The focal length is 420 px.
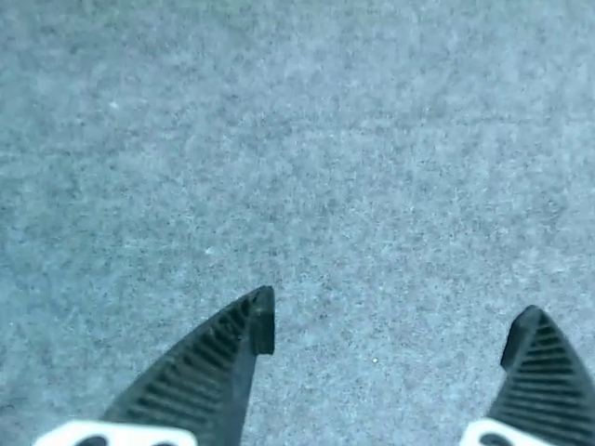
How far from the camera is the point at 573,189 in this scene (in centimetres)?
23.2

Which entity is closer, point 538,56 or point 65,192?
point 65,192

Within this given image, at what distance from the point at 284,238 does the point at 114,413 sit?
135 mm

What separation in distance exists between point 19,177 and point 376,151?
174 mm

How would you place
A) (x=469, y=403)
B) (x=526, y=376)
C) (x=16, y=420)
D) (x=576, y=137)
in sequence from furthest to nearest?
(x=576, y=137), (x=469, y=403), (x=16, y=420), (x=526, y=376)

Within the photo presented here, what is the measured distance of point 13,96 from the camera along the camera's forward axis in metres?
0.199

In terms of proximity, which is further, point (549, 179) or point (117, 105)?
point (549, 179)

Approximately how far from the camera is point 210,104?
211 mm

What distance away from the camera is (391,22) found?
0.229 m

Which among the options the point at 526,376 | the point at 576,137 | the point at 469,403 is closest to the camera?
the point at 526,376

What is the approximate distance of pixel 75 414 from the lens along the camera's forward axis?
0.188m

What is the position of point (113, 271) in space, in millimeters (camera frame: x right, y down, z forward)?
(-91, 23, 196)

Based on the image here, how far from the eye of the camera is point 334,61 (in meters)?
0.222

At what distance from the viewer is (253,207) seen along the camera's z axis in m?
0.208

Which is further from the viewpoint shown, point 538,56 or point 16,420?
point 538,56

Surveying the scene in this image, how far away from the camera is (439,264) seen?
0.218m

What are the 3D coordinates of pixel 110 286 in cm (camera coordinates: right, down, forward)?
(-9.2, 2.9, 19.5)

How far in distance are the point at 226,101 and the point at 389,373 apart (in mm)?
158

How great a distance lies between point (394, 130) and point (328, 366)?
4.95 inches

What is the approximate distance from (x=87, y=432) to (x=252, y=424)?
0.137 meters

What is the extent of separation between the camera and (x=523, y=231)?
0.225 metres

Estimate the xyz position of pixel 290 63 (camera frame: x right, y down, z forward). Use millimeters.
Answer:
(-9, -83, 219)

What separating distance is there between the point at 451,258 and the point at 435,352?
0.048m
